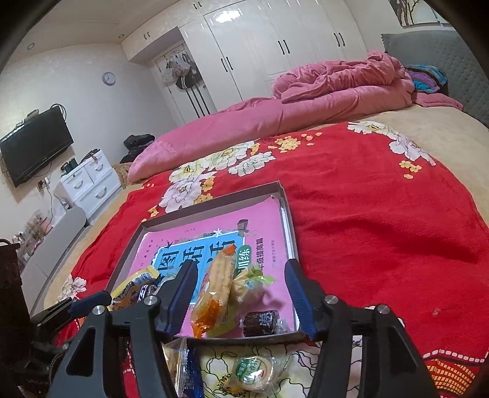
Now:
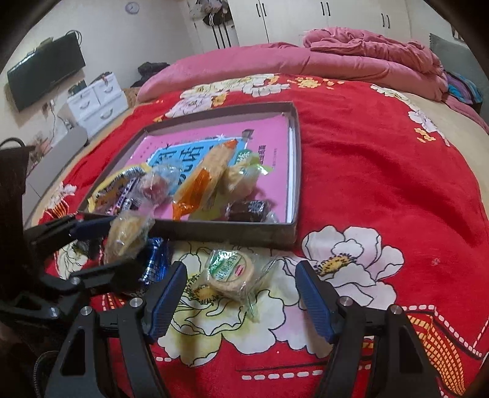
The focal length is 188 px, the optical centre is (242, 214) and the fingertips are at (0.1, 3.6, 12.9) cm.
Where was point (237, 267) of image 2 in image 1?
[259, 371]
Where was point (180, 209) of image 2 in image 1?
[199, 329]
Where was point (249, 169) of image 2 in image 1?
[253, 282]
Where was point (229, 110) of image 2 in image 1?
[220, 200]
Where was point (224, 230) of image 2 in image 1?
[242, 341]
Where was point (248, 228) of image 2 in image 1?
[263, 339]
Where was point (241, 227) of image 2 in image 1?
[257, 339]
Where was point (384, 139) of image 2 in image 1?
[375, 195]
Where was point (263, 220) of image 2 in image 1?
[274, 330]
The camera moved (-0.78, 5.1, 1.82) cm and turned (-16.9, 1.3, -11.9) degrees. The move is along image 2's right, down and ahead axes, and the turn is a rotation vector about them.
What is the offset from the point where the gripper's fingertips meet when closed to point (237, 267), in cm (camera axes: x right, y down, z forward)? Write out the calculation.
Same point in image 1: (259, 371)
Lens distortion: too large to triangulate
Depth ≈ 12.3 cm
Right of the camera = (x − centre x) × depth / focal length = (237 − 242) × 12.3 / 188 = -0.3 cm
Down from the camera = (y − centre y) × depth / focal length = (267 − 214) × 12.3 / 188 = 3.5 cm
Offset = (right, down, depth) − fingertips = (-0.3, 3.5, 12.3) − (0.1, 3.6, 12.9) = (-0.4, -0.1, -0.6) cm
Between the fingers? yes
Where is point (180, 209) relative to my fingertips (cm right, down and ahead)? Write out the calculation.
Same point in image 1: (199, 329)
Lens distortion: too large to triangulate
Depth ≈ 14.7 cm
Right of the camera ≈ -5.0 cm
Down from the camera ≈ -0.4 cm
Offset = (right, down, depth) − fingertips = (-5.0, -0.4, 14.7) − (0.1, 3.6, 12.9) = (-5.1, -4.0, 1.8) cm
Between the fingers? no
